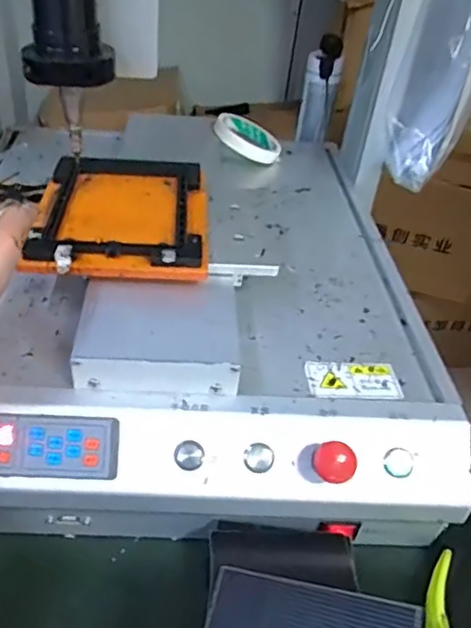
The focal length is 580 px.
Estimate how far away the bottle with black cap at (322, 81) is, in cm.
81.4
